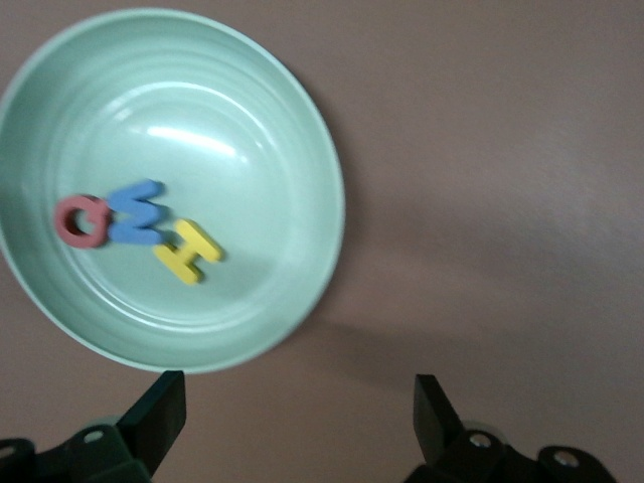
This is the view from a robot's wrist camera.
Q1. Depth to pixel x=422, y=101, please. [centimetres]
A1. 22.3 centimetres

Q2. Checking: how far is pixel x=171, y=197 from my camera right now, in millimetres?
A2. 236 millimetres

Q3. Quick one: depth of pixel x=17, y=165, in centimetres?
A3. 22.3 centimetres

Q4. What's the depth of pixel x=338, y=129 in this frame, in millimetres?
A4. 228 millimetres

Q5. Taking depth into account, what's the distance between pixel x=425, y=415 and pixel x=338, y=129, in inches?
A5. 6.3 inches

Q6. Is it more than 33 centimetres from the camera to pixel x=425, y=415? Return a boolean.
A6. false

